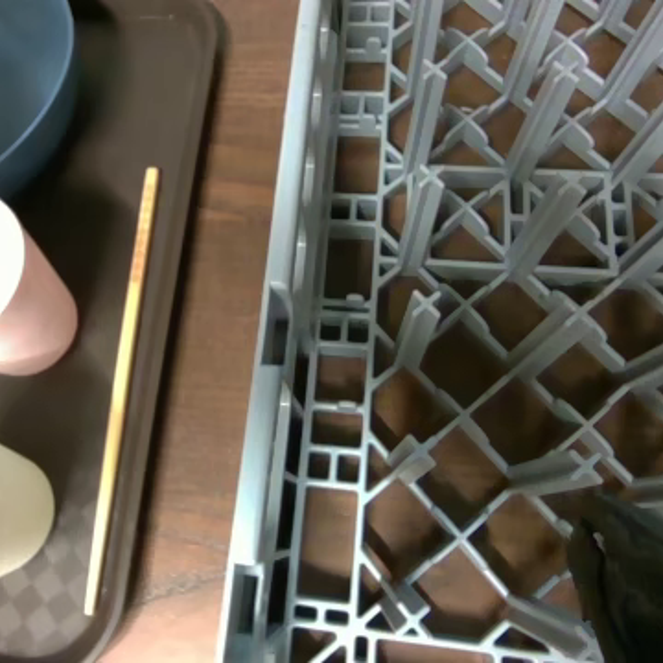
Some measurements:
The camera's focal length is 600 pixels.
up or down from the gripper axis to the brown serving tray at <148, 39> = up
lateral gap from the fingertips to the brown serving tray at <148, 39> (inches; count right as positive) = -3
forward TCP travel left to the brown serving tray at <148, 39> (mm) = 360
